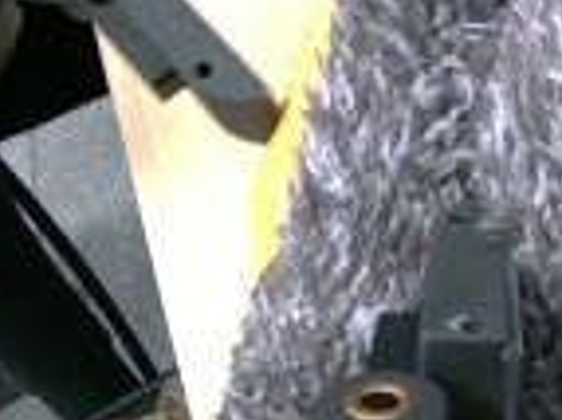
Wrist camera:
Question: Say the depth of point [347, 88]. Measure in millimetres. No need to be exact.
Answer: 85 mm.

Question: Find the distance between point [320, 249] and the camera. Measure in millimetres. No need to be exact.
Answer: 91 mm.

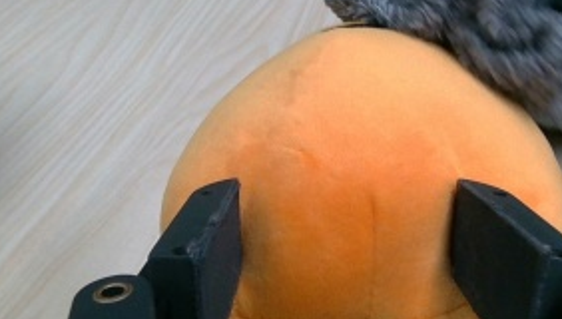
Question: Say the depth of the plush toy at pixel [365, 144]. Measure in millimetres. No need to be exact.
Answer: 95 mm.

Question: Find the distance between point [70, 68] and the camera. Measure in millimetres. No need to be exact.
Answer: 301 mm.

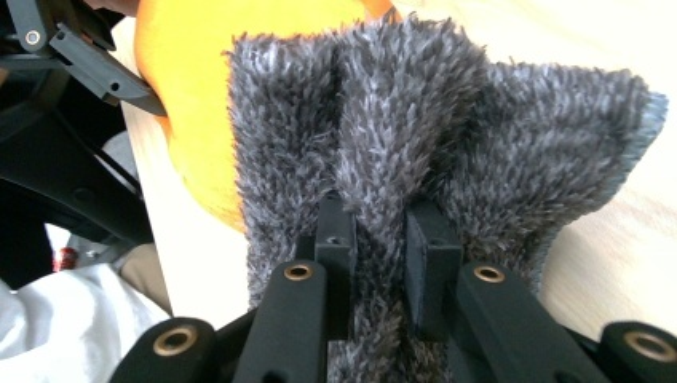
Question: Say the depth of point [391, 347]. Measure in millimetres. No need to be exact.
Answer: 86 mm.

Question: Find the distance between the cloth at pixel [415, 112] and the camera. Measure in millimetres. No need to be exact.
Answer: 70 mm.

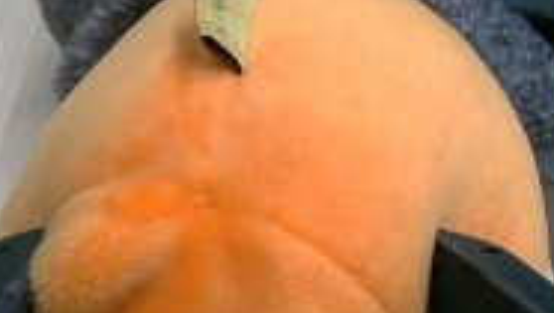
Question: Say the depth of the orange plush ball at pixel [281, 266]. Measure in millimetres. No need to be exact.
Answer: 78 mm.

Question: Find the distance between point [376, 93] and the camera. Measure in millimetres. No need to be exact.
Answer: 95 mm.

